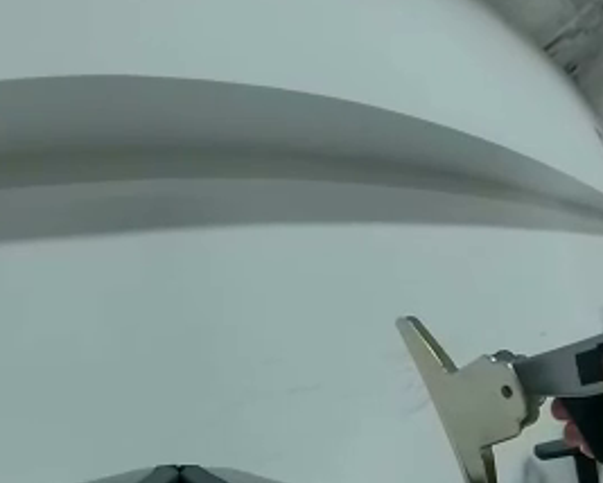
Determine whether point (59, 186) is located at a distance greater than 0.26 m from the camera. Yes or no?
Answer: Yes.
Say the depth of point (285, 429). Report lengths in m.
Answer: The depth is 0.483 m.
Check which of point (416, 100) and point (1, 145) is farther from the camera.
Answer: Point (416, 100) is the more distant one.
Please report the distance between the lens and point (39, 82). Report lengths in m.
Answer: 0.337 m.
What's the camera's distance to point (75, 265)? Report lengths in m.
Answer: It's 0.412 m away.
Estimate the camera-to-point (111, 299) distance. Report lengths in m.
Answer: About 0.422 m.
